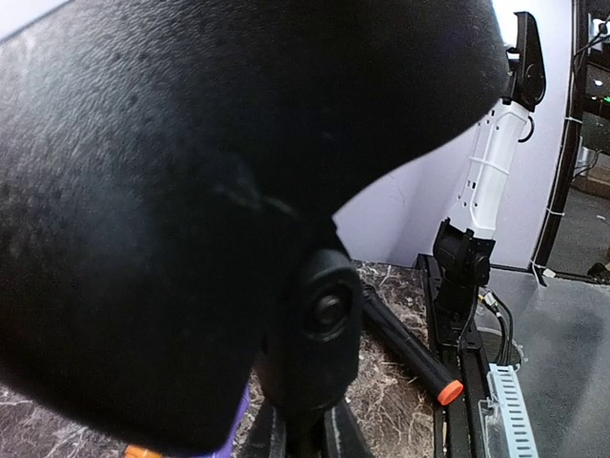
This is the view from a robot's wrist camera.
Is the spot at pixel (x=536, y=420) farther from the camera than the spot at pixel (x=503, y=154), or is it the other way around? Use a full sentence.
Of the spot at pixel (x=536, y=420) and the spot at pixel (x=503, y=154), the more distant from the viewpoint is the spot at pixel (x=503, y=154).

Between the spot at pixel (x=410, y=253) and the spot at pixel (x=418, y=297), which is further from where the shot was taken? Use a full sentence.
In terms of distance to the camera, between the spot at pixel (x=418, y=297) and the spot at pixel (x=410, y=253) the larger belongs to the spot at pixel (x=410, y=253).

What's the 3D distance the spot at pixel (x=498, y=321) to the spot at pixel (x=503, y=154)? Use a full sentence.
distance from the spot at pixel (x=498, y=321) to the spot at pixel (x=503, y=154) is roughly 27 centimetres

Tell me the distance from the viewpoint to the spot at pixel (x=371, y=412). Use a full sentence.
The spot at pixel (x=371, y=412) sits 32 centimetres from the camera.

